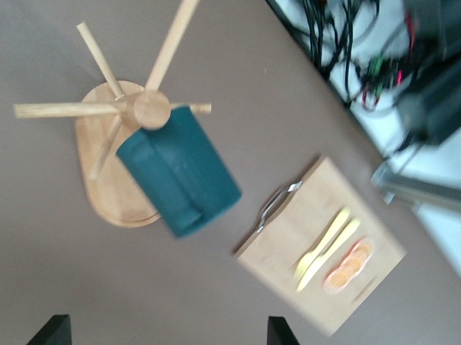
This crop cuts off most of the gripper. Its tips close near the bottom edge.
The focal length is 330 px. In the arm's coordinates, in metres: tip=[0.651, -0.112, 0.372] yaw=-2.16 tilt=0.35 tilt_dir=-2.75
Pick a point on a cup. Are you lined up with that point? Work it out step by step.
Cup: pixel (180, 176)
Spot straight below the gripper: (110, 187)
Gap right in the picture ≈ 0.039 m
Gap up in the picture ≈ 0.059 m
Picture right, in the arm's axes = (cos(yaw), sin(yaw)) = (cos(-2.16), sin(-2.16)) = (-0.556, -0.831)
Picture up, in the arm's axes = (-sin(yaw), cos(yaw)) = (0.831, -0.556)
Move = gap right · picture right + gap up · picture up = 0.039 · (-0.556, -0.831) + 0.059 · (0.831, -0.556) = (0.027, -0.065) m
New position = tip + move = (0.651, -0.112) + (0.027, -0.065) = (0.678, -0.177) m
Length of the move = √(0.027² + (-0.065)²) = 0.070 m
Lined up (within 0.02 m)? 0.070 ≥ 0.02, so no
